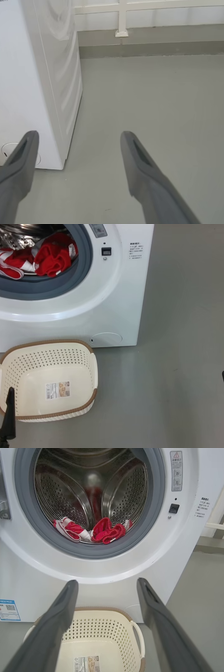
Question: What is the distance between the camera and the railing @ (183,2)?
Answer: Roughly 1.034 meters

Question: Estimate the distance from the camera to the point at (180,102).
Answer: Roughly 0.787 meters

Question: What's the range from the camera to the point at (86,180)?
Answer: Roughly 0.540 meters

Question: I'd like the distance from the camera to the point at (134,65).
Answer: Roughly 1.014 meters

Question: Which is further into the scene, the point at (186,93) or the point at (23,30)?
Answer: The point at (186,93)

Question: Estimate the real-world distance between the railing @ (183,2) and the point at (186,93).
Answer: Roughly 0.502 meters

